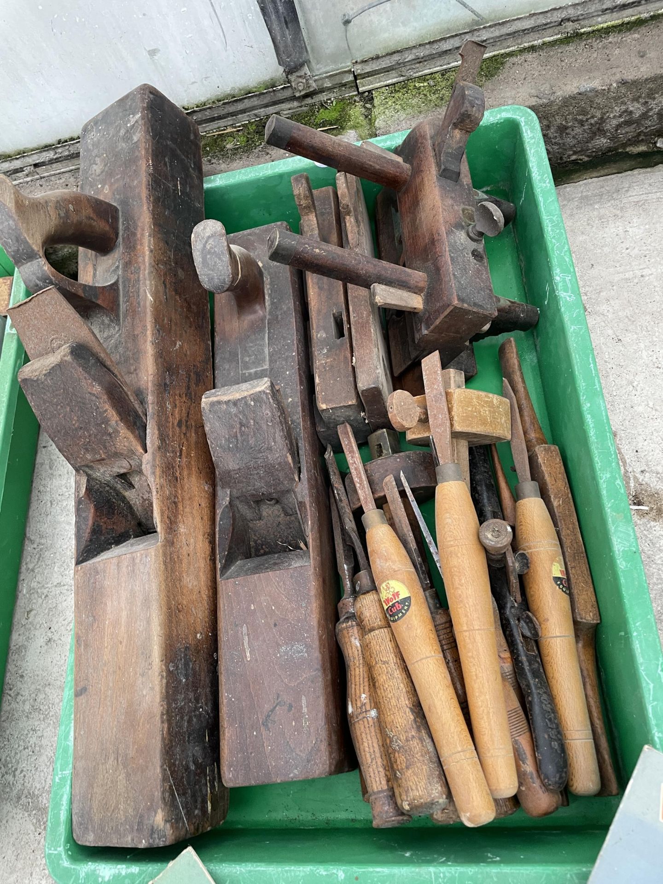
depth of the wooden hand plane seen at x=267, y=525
63.8 cm
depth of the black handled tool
57.2 cm
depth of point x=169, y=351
65.3 cm
